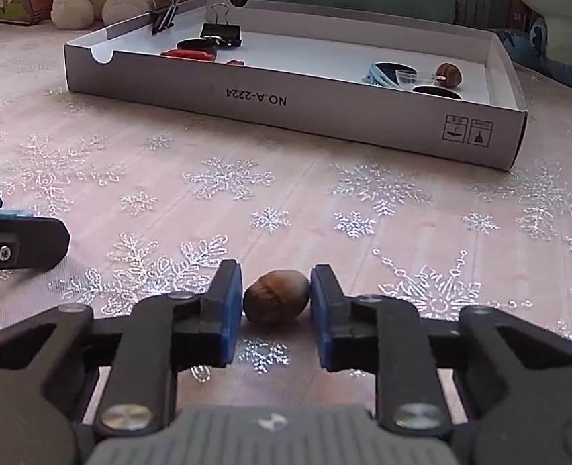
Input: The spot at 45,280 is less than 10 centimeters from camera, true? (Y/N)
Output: N
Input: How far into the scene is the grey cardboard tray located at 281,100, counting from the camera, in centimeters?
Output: 27.5 centimeters
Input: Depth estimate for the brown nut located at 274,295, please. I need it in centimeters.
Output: 15.0 centimeters
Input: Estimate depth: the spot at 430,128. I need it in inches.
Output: 10.1 inches
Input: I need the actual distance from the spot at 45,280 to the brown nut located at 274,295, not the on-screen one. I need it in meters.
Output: 0.091 meters
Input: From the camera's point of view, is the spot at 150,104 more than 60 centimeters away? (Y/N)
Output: N
